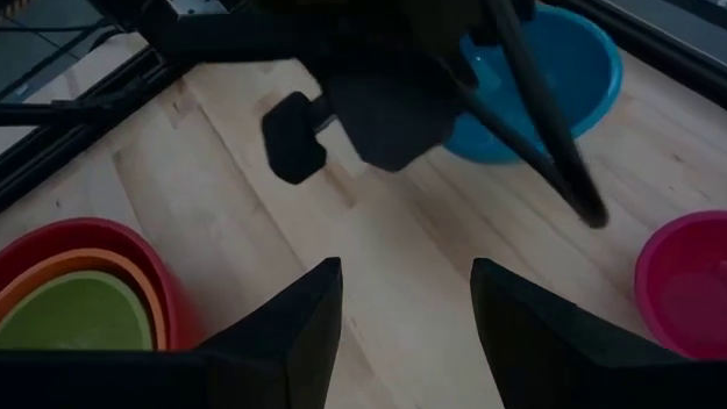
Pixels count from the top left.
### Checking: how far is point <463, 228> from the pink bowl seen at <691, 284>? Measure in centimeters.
17.5 cm

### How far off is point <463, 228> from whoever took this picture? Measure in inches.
13.8 in

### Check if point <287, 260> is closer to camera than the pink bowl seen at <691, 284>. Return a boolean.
false

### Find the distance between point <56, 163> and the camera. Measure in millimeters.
522 mm

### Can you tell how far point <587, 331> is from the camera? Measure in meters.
0.062 m

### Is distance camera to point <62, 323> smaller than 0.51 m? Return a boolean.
true

